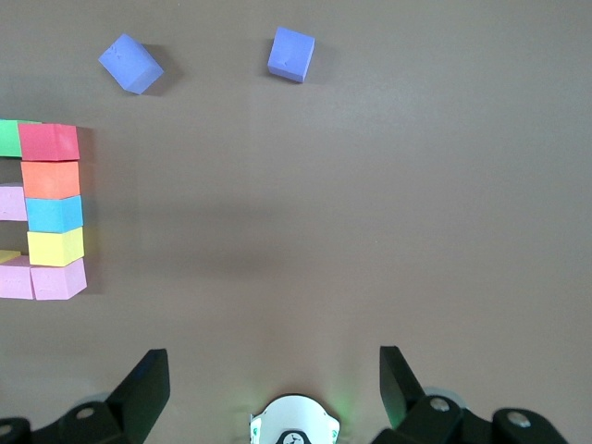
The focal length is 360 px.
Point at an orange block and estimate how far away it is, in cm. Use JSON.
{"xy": [46, 179], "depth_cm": 60.0}
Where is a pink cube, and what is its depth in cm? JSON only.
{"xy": [54, 282], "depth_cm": 63.8}
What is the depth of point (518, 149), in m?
0.64
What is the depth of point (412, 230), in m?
0.67
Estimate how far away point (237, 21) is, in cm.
59.9
